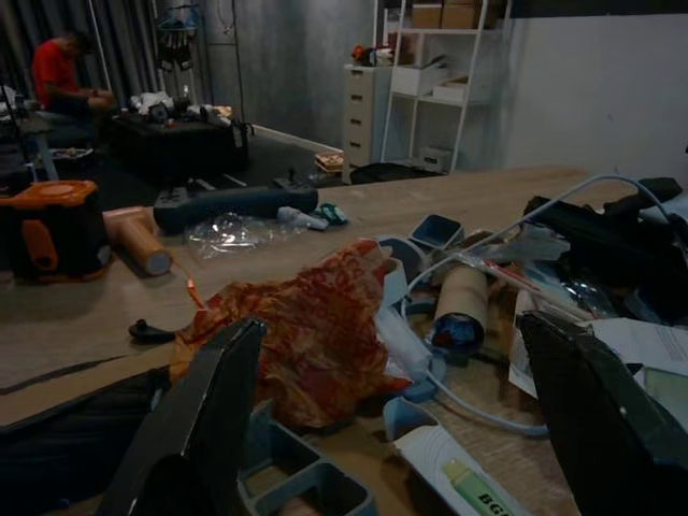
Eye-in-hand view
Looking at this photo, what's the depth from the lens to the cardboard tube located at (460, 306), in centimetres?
32.6 centimetres.

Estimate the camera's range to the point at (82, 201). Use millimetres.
403 millimetres.

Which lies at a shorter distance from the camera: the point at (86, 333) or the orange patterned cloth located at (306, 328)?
The orange patterned cloth located at (306, 328).

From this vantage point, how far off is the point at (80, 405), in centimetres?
24.5 centimetres.

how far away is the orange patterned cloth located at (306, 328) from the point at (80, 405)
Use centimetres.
13.4 centimetres.

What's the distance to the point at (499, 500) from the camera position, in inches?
8.1 inches.

